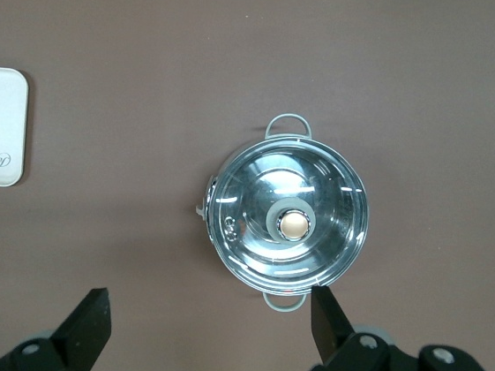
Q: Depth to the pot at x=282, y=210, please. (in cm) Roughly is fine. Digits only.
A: 47
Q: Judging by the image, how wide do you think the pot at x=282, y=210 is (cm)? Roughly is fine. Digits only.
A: 25
